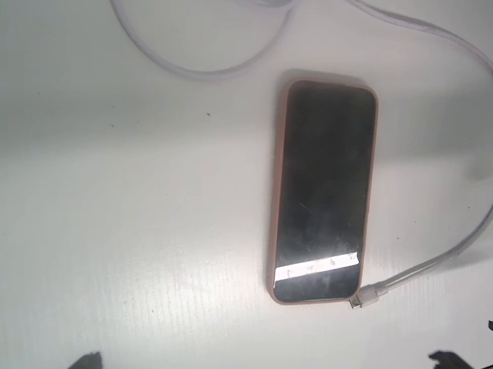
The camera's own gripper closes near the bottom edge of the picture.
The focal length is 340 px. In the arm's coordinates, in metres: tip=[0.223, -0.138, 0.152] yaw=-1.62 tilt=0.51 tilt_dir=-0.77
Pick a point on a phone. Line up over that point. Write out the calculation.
Phone: at (326, 130)
Going straight down, the gripper lands at: (193, 237)
Gap right in the picture ≈ 0.092 m
Gap up in the picture ≈ 0.067 m
Picture right, in the arm's axes = (cos(yaw), sin(yaw)) = (cos(-1.62), sin(-1.62)) = (-0.049, -0.999)
Picture up, in the arm's axes = (-sin(yaw), cos(yaw)) = (0.999, -0.049)
Move = gap right × picture right + gap up × picture up = 0.092 × (-0.049, -0.999) + 0.067 × (0.999, -0.049) = (0.062, -0.095) m
Target = tip + move = (0.223, -0.138) + (0.062, -0.095) = (0.285, -0.233) m
Length of the move = √(0.062² + (-0.095)²) = 0.113 m
Lined up before moving (within 0.02 m)? 0.113 ≥ 0.02, so no
